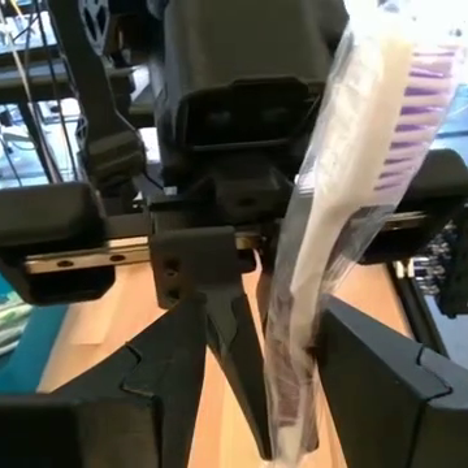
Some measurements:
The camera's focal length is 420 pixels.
My fingers reach the wrapped toothbrush at (346,195) once I move 15mm right, 35mm up and 16mm back.
